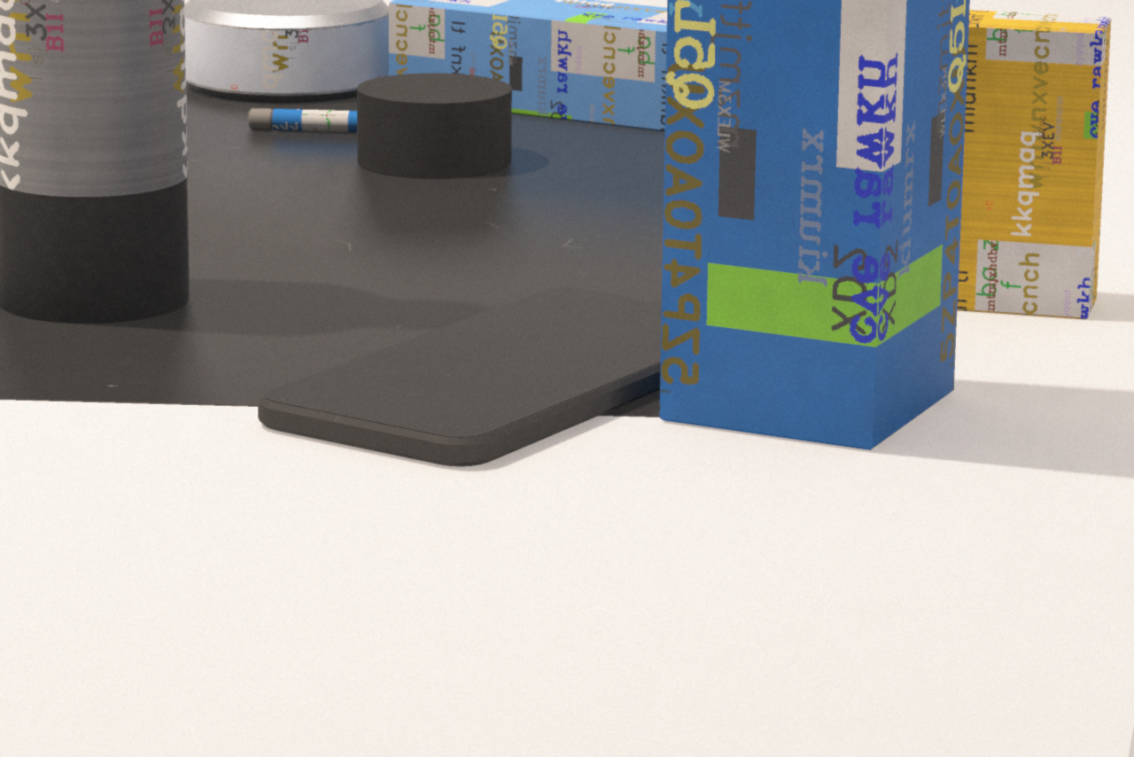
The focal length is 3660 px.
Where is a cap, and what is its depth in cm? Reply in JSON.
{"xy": [434, 125], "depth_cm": 132.4}
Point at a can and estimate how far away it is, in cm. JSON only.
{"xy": [285, 48], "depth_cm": 144.8}
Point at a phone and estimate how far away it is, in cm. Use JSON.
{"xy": [483, 380], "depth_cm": 104.0}
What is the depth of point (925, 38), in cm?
100.3
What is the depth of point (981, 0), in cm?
171.0
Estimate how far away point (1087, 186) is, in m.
1.14
